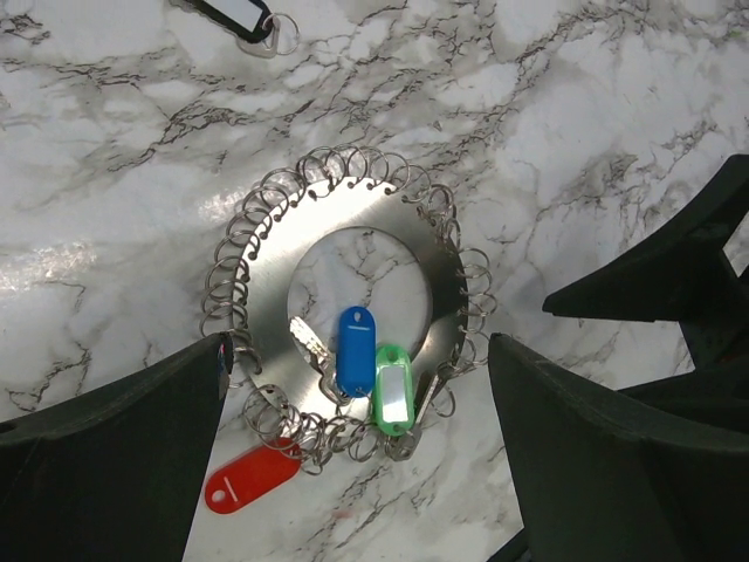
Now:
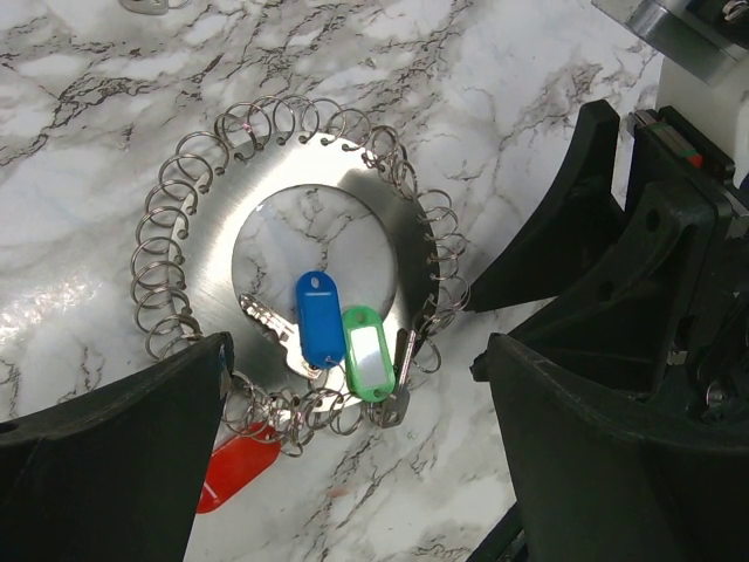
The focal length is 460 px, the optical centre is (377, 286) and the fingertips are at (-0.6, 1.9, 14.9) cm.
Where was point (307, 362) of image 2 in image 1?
[339, 389]
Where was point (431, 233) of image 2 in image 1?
[465, 288]
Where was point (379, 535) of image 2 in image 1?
[372, 560]
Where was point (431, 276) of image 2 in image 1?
[459, 327]
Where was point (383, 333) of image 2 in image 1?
[409, 372]
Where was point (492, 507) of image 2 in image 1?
[476, 551]
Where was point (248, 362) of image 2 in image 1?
[287, 381]
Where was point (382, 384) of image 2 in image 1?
[401, 421]
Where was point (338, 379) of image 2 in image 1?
[364, 410]
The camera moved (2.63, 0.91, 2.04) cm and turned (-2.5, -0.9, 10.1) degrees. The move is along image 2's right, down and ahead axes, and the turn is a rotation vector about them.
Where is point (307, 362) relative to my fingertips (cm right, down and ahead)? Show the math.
In image 1: (339, 389)
Lens distortion: small
Corrected for the turn = (339, 389) rotated by (2.5, 0.9, -10.1) degrees = (363, 372)
Parallax in x = 363 - 307 = 56 px
Pixels from centre = 363 - 377 = -14 px
Depth = (focal length · move right - pixels from centre · move ahead) / parallax = (460 · 2.63 - (-14) · 2.04) / 56 = (1209.8 - (-28.56)) / 56 = 1238.36 / 56 = 22.1 cm
Right of the camera = (x - centre x) · depth / focal length = (307 - 377) · 22.1 / 460 = -3.4 cm
Down from the camera = (y - centre y) · depth / focal length = (362 - 286) · 22.1 / 460 = 3.7 cm
Offset = (right, down, depth) - fingertips = (-3.4, 3.7, 22.1) - (-0.6, 1.9, 14.9) = (-2.8, 1.8, 7.2) cm
Is that point where the fingertips would close? no
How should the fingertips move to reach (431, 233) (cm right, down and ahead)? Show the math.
In image 1: (465, 288)
Lens distortion: small
Corrected for the turn = (465, 288) rotated by (2.5, 0.9, -10.1) degrees = (470, 252)
Parallax in x = 470 - 431 = 39 px
Pixels from centre = 470 - 377 = 93 px
Depth = (focal length · move right - pixels from centre · move ahead) / parallax = (460 · 2.63 - 93 · 2.04) / 39 = (1209.8 - 189.72) / 39 = 1020.08 / 39 = 26.2 cm
Right of the camera = (x - centre x) · depth / focal length = (431 - 377) · 26.2 / 460 = 3.1 cm
Down from the camera = (y - centre y) · depth / focal length = (233 - 286) · 26.2 / 460 = -3.0 cm
Offset = (right, down, depth) - fingertips = (3.1, -3.0, 26.2) - (-0.6, 1.9, 14.9) = (3.7, -4.9, 11.3) cm
Is that point where the fingertips would close? no
